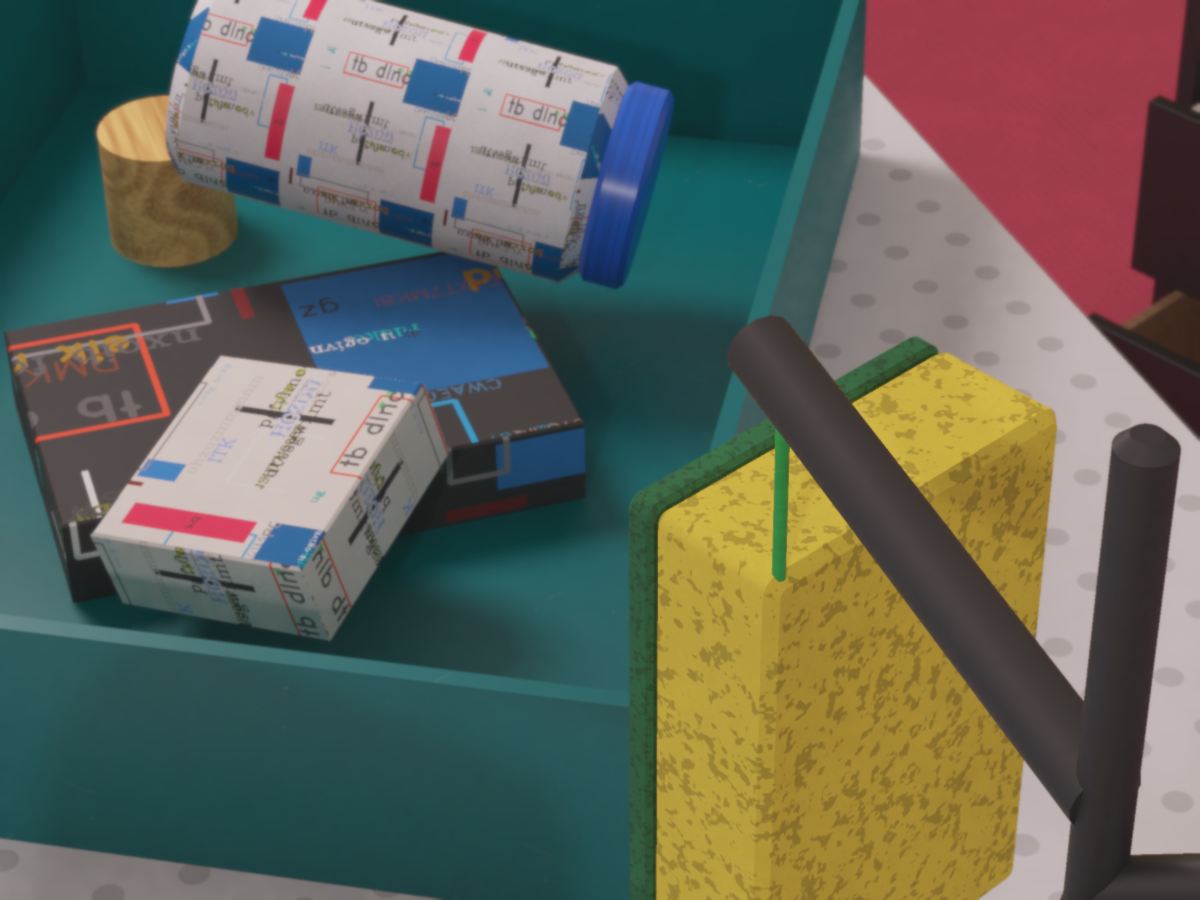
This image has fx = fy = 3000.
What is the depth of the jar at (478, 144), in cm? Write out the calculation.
Actual span ≈ 15.3 cm
Edge pixels: (177, 63), (652, 192)
Span in the image = √((652 − 177)² + (192 − 63)²) = 492 px
Distance from the camera = focal length × actual span ÷ span in the image = 3000 × 15.3 ÷ 492 = 93.3 cm
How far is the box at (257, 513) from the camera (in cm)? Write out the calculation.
Actual span ≈ 8.3 cm
Edge pixels: (193, 615), (346, 373)
Span in the image = √((346 − 193)² + (615 − 373)²) = 286 px
Distance from the camera = focal length × actual span ÷ span in the image = 3000 × 8.3 ÷ 286 = 87.1 cm
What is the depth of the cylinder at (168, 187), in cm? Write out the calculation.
Actual span ≈ 5.9 cm
Edge pixels: (157, 97), (178, 265)
Span in the image = √((178 − 157)² + (265 − 97)²) = 169 px
Distance from the camera = focal length × actual span ÷ span in the image = 3000 × 5.9 ÷ 169 = 104.7 cm
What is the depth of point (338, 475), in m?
0.833
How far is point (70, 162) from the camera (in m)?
1.088
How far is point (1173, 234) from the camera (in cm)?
208.7
